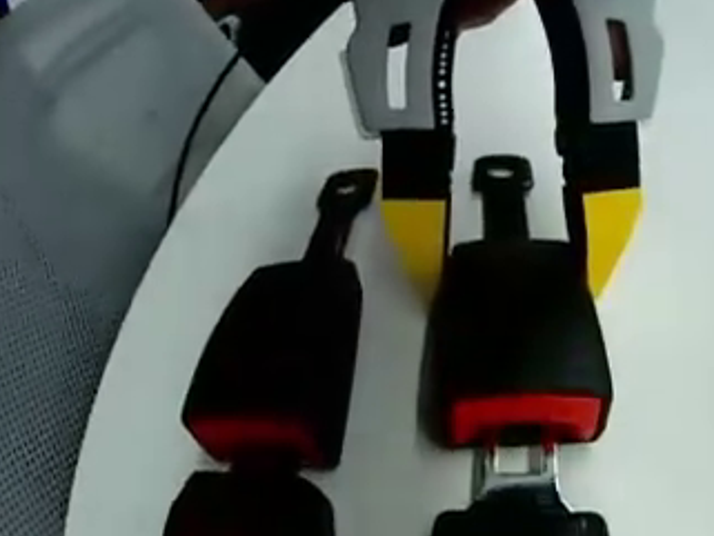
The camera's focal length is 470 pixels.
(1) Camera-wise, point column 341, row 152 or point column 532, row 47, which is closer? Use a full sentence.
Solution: Out of point column 341, row 152 and point column 532, row 47, closest to the camera is point column 341, row 152.
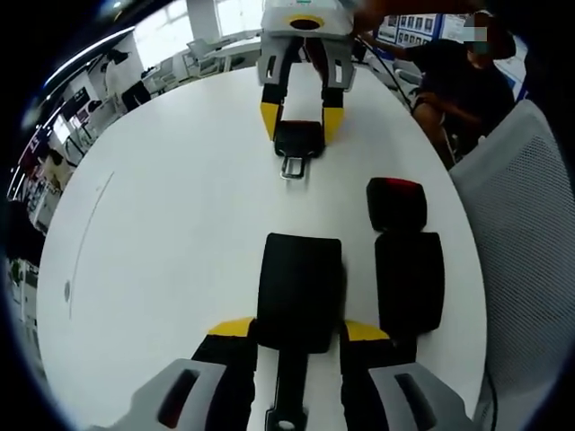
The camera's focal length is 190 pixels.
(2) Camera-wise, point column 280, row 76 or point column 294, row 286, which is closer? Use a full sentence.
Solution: Out of point column 280, row 76 and point column 294, row 286, closest to the camera is point column 294, row 286.
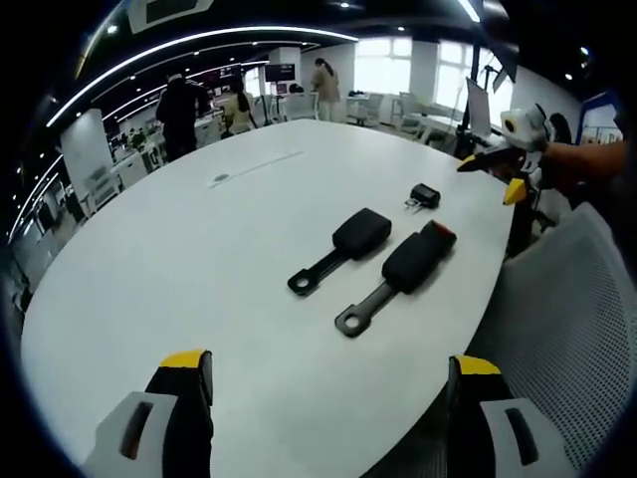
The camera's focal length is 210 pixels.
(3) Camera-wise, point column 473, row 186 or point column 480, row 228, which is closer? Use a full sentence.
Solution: Out of point column 473, row 186 and point column 480, row 228, closest to the camera is point column 480, row 228.
